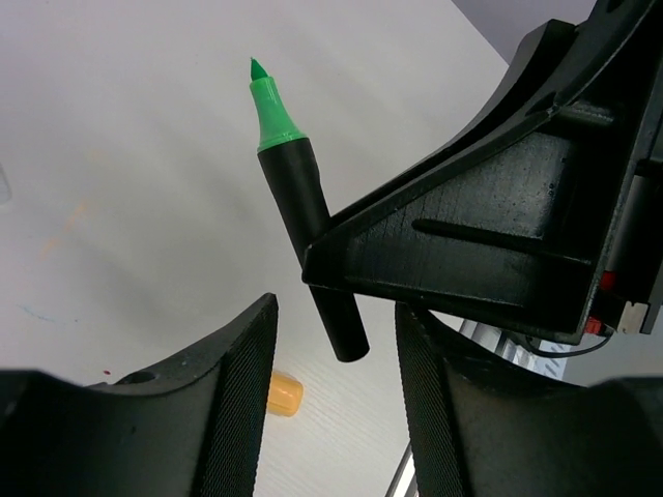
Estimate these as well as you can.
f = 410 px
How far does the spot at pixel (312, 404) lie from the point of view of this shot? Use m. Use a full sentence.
In this image, the depth of the spot at pixel (312, 404) is roughly 0.287 m.

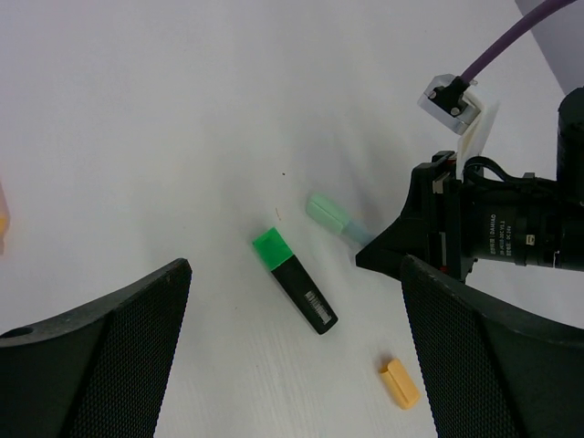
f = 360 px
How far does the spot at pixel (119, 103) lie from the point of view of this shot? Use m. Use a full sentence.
In this image, the depth of the spot at pixel (119, 103) is roughly 0.333 m.

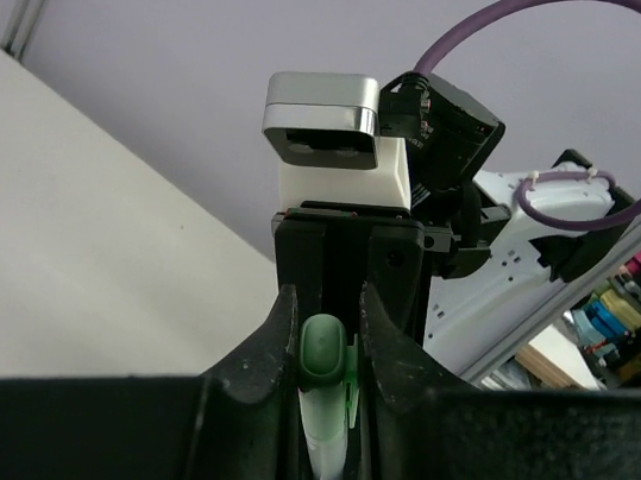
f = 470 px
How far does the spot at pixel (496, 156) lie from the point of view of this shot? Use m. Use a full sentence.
In this image, the depth of the spot at pixel (496, 156) is roughly 0.716 m.

